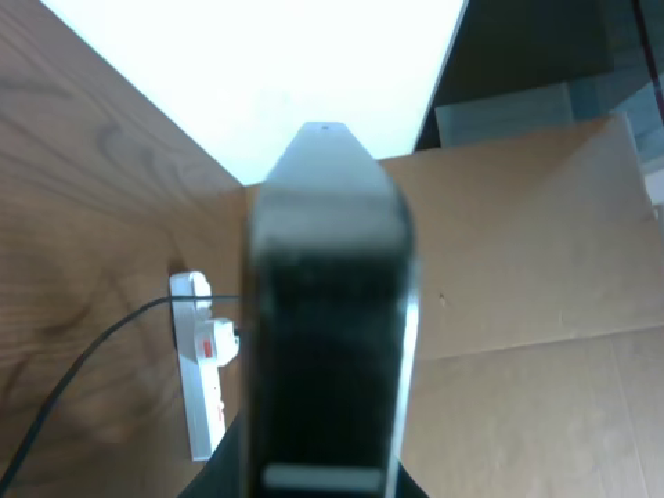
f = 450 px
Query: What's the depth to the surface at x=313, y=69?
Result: 53.5 cm.
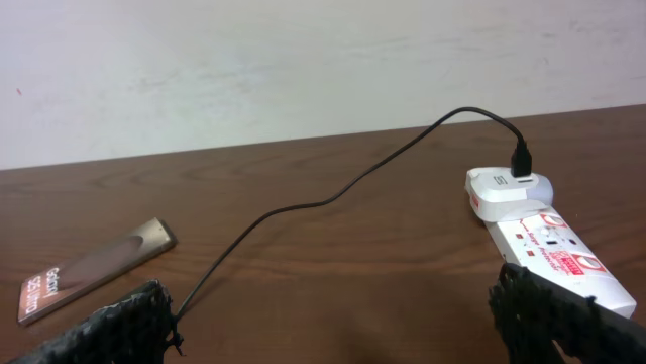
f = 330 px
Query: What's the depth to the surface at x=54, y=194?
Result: 59.6 cm.
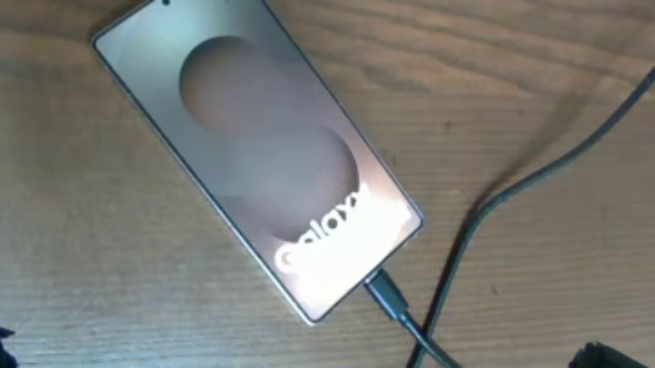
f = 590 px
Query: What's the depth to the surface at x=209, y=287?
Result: 26.3 cm.
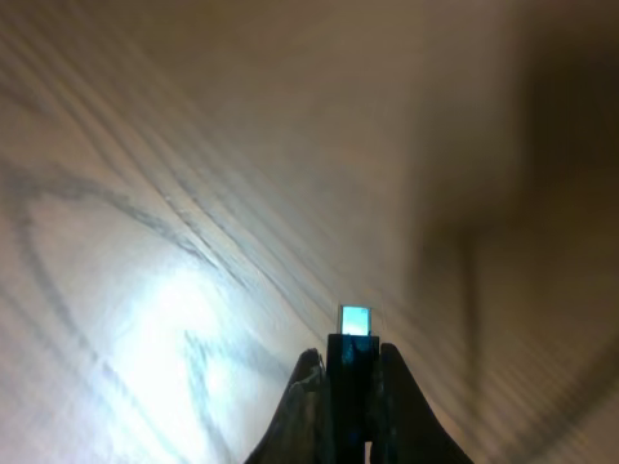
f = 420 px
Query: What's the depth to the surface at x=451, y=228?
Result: 18.2 cm.
